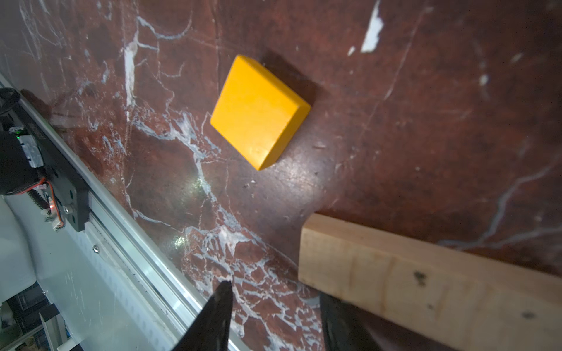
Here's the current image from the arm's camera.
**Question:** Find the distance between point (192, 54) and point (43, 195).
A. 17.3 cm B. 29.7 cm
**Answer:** B.

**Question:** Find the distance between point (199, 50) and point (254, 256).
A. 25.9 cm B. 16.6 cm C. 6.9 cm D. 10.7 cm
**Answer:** D.

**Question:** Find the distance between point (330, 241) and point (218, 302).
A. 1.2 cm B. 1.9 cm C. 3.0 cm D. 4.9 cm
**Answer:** D.

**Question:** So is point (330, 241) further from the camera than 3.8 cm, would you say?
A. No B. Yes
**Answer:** B.

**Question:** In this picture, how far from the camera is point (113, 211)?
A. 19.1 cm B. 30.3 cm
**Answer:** A.

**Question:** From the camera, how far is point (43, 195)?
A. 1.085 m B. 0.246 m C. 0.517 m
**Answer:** B.

